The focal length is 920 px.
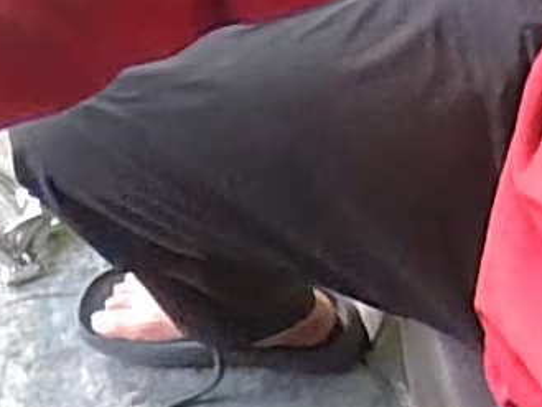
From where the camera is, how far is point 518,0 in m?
0.522

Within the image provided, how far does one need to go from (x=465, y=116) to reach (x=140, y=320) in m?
0.506

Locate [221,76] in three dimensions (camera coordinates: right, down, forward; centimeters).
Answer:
(-2.7, -6.8, 49.8)

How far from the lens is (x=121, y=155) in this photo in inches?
19.71

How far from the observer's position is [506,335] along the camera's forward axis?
1.530 ft

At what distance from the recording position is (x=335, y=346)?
952 millimetres

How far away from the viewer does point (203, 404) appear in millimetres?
947

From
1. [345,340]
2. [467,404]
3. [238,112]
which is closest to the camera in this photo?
[238,112]

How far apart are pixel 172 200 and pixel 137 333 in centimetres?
44.0

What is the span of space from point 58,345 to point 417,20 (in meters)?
0.620

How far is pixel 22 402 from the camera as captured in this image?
0.962 metres

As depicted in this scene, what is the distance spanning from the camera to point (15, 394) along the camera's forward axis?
0.964m

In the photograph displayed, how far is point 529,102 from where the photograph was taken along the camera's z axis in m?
0.477

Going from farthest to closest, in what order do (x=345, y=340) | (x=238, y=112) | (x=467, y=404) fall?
(x=345, y=340) > (x=467, y=404) > (x=238, y=112)

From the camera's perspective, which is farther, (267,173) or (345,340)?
(345,340)

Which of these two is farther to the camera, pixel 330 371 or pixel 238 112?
pixel 330 371

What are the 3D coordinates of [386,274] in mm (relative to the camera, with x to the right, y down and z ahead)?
(68, 42, 543)

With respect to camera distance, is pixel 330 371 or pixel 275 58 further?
pixel 330 371

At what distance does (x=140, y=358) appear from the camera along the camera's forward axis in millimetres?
966

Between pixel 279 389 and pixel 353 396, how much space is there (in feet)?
0.256

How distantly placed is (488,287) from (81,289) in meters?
0.636

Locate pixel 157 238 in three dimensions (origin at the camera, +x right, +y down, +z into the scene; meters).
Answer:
(-0.068, 0.021, 0.546)

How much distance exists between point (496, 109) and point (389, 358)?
1.623ft
